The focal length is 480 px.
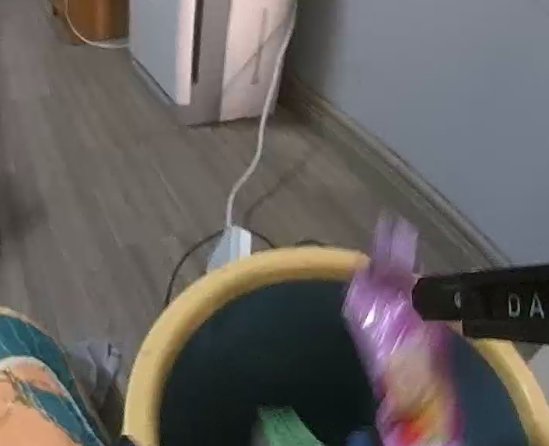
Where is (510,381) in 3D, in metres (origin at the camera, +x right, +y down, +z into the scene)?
(0.161, 0.098, 0.282)

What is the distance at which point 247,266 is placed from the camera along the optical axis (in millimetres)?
301

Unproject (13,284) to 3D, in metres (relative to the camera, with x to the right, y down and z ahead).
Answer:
(-0.366, 0.073, 0.599)

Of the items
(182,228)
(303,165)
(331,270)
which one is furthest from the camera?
(303,165)

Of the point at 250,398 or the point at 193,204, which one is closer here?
the point at 250,398

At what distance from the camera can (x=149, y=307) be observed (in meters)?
0.606

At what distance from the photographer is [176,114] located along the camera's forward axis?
3.257 feet

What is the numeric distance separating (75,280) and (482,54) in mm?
677

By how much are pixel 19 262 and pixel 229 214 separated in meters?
0.336

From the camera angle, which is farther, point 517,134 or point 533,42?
point 517,134

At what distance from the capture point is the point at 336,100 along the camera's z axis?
0.980 meters

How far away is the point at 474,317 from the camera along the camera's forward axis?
4.46 inches

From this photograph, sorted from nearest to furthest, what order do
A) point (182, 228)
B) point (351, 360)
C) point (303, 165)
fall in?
point (351, 360), point (182, 228), point (303, 165)

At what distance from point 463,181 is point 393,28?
0.974 ft

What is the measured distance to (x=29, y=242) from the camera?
2.182ft

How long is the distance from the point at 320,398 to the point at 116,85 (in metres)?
0.984

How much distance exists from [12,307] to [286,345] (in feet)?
1.390

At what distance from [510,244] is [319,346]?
1.531 ft

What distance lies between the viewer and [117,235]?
2.308ft

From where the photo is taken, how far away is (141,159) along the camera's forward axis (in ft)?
2.861

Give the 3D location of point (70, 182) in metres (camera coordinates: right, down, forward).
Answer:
(-0.356, -0.084, 0.795)

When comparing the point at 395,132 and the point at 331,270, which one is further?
the point at 395,132

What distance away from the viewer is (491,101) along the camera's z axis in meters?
0.657
